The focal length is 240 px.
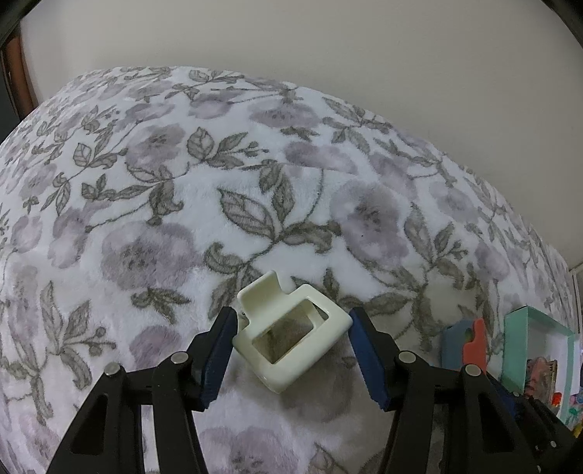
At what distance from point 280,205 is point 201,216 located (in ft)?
0.18

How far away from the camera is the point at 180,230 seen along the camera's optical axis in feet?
0.49

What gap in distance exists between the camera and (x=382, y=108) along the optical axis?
27.6cm

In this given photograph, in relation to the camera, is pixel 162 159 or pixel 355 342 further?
pixel 162 159

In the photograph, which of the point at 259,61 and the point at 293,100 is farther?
the point at 259,61

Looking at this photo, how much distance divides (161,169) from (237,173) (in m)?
0.07

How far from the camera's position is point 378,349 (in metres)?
0.08

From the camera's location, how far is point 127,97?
0.23m

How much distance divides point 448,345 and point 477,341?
0.085 feet

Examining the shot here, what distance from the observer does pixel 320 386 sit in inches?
4.54

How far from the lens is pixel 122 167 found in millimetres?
169

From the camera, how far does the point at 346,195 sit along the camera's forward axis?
0.598 ft

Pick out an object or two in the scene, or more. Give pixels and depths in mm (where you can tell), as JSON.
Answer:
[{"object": "teal cardboard box", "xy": [520, 345]}, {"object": "plush fleece blanket", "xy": [252, 177], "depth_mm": 174}, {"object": "coral-and-blue case", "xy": [470, 342], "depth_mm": 120}]

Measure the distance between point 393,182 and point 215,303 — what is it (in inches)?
7.33

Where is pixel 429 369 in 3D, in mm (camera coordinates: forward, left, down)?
(60, -46, 43)

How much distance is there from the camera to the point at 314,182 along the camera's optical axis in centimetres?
18.0

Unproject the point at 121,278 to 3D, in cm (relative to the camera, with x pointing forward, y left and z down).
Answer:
(12.4, 11.1, 2.5)

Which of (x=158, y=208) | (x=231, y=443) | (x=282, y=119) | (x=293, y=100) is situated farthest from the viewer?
(x=293, y=100)
